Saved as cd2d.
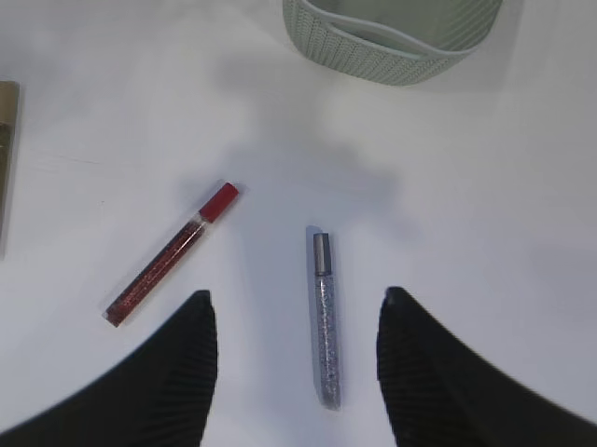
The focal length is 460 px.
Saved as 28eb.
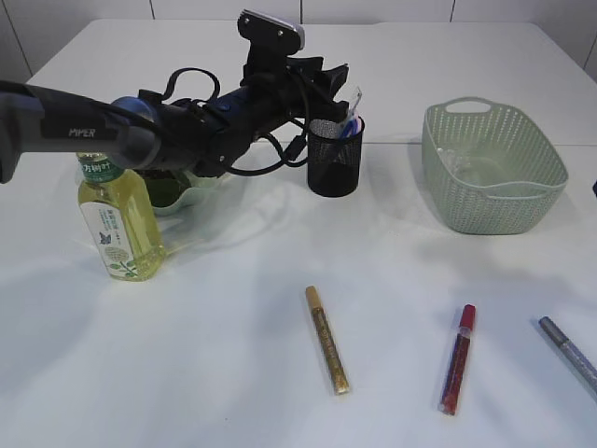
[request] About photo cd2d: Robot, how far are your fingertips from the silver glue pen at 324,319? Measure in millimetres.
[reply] ~232 mm
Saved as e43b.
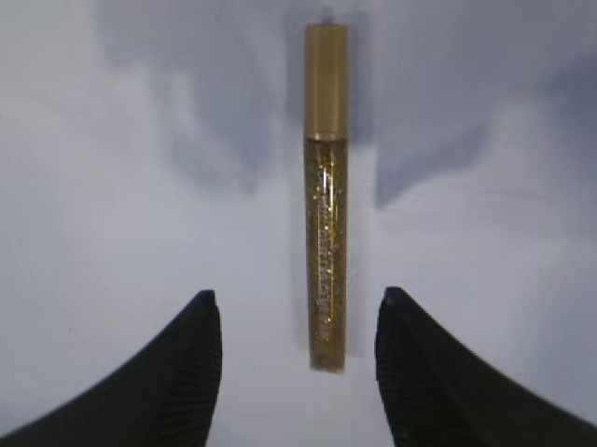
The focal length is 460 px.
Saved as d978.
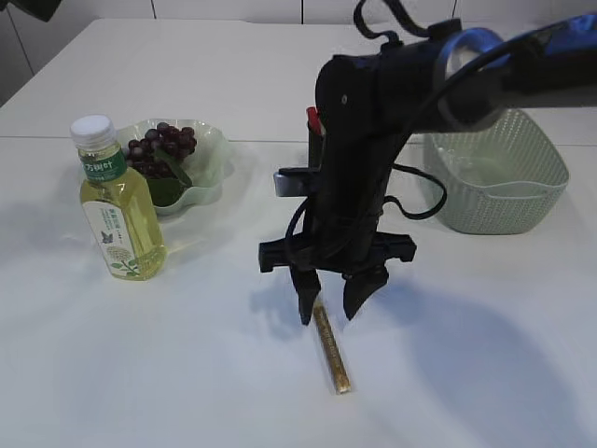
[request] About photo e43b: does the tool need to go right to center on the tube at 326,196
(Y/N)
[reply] Y
